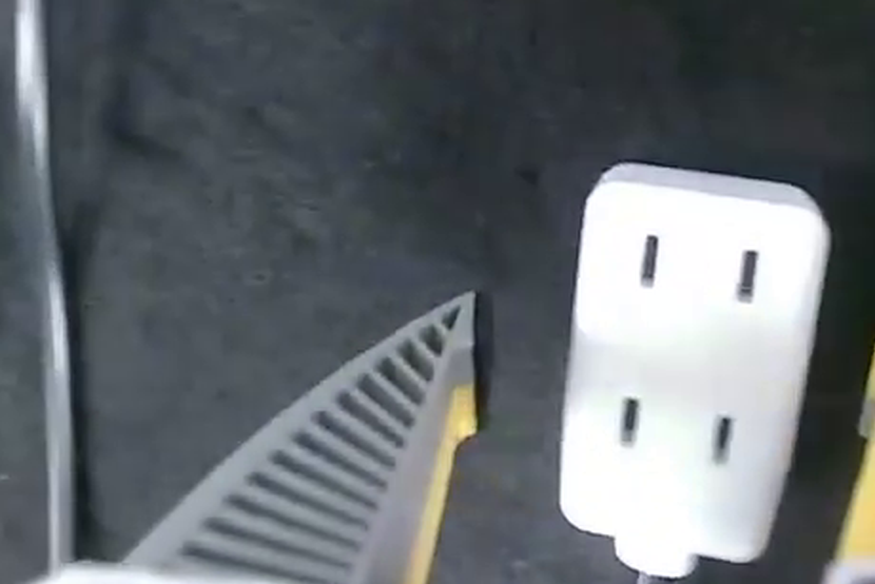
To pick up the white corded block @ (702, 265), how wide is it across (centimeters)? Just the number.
2.9
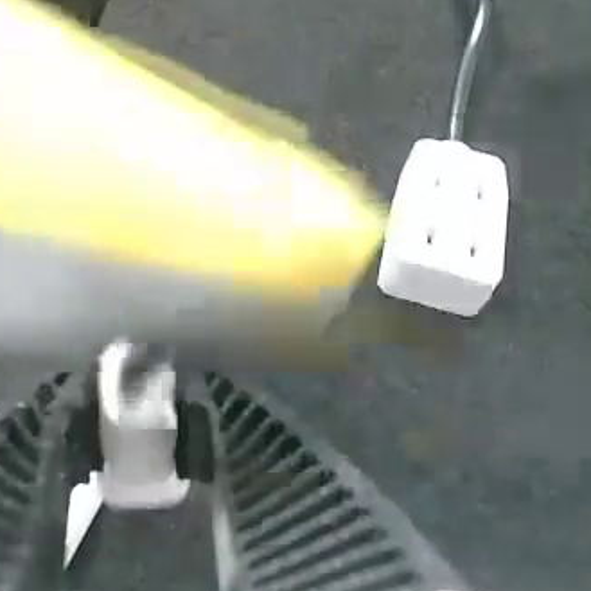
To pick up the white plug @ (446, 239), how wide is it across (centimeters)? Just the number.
3.2
